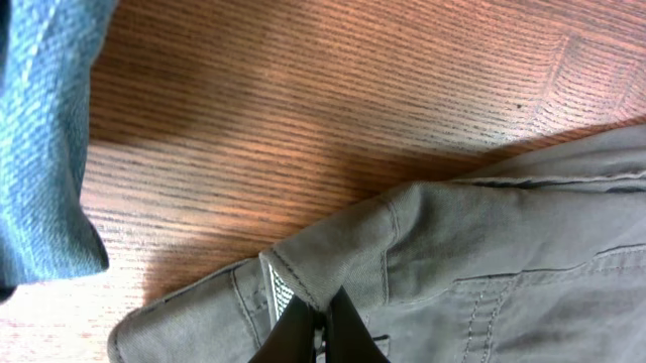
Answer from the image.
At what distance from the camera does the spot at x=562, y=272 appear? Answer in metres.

0.149 m

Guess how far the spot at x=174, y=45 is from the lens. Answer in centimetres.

9.7 cm

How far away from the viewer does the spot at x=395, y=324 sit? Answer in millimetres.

139 mm

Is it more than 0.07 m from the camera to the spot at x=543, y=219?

Yes

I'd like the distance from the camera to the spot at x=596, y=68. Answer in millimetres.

127 mm

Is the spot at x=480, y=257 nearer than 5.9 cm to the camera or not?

No

